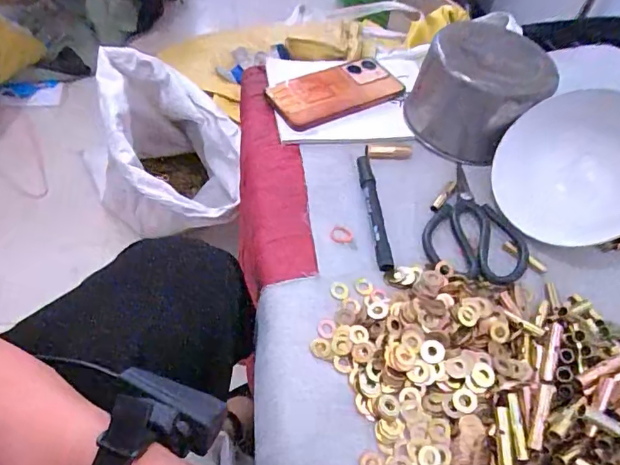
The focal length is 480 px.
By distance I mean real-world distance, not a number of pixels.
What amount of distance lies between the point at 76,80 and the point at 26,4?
223 mm

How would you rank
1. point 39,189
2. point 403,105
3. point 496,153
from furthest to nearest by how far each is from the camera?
point 39,189 → point 403,105 → point 496,153

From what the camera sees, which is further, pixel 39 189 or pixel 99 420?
pixel 39 189

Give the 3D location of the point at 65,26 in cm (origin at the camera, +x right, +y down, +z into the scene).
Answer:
(-57.0, -48.1, 109.9)

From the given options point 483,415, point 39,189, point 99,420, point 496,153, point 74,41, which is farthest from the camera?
point 74,41

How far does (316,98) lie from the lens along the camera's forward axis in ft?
1.750

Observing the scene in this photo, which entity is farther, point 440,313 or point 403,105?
point 403,105

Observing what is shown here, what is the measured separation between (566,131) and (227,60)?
71.4cm

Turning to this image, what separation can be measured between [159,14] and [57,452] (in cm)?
122.5

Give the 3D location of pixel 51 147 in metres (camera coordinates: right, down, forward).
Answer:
(-0.552, -0.182, 1.008)

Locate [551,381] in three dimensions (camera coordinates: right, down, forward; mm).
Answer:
(174, 107, 348)

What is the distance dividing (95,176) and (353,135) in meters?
0.665

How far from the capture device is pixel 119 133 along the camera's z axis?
2.138 ft

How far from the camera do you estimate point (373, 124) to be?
53.2cm

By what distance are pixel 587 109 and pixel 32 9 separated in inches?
46.47

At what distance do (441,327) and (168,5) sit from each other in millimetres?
1160

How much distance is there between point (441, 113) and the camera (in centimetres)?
48.7

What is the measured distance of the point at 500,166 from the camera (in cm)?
49.5

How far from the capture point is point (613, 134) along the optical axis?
17.88 inches

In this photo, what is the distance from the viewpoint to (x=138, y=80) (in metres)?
0.764

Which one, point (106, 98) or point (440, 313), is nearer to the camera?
point (440, 313)

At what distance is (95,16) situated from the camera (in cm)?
109.2

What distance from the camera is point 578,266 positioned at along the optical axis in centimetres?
45.4
